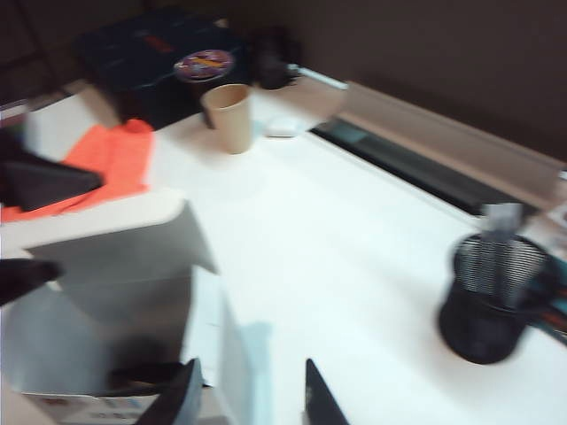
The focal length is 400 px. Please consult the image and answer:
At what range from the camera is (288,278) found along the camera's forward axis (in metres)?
0.49

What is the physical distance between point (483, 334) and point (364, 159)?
0.33 m

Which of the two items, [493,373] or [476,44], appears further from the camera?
[476,44]

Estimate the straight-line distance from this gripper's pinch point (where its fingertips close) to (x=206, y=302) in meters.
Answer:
0.17

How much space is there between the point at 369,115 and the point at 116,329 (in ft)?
1.74

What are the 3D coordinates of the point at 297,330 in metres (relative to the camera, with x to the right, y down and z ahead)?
(0.009, 0.130, 0.437)

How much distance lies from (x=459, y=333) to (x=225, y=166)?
42.5 centimetres

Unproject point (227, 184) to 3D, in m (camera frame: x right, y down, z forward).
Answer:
(-0.095, -0.041, 0.626)

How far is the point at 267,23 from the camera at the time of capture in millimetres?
839

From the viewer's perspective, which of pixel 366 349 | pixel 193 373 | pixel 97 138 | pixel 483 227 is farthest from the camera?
pixel 97 138

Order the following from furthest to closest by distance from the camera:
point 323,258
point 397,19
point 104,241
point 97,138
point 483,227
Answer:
1. point 97,138
2. point 397,19
3. point 323,258
4. point 483,227
5. point 104,241

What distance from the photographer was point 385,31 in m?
0.63

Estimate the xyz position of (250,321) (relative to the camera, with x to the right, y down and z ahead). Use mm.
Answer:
(-43, 124, 451)

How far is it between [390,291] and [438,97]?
0.33 meters

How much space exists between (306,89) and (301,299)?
49.2cm

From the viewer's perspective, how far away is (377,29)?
0.64m

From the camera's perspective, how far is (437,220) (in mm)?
528

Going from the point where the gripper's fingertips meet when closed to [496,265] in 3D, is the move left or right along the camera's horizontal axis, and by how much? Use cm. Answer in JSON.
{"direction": "right", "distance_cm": 20.0}

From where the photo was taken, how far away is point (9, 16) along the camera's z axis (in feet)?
6.99

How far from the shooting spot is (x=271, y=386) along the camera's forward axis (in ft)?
1.30

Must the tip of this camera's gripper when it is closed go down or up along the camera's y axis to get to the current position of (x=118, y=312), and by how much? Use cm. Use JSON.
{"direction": "down", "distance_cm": 4.3}

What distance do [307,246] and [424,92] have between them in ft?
1.05

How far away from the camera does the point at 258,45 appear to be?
78.7cm

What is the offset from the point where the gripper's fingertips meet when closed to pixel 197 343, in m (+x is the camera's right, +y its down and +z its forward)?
(-0.045, 0.041, 0.143)

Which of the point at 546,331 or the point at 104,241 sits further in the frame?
the point at 546,331

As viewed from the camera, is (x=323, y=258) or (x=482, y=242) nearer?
(x=482, y=242)

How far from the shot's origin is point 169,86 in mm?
726
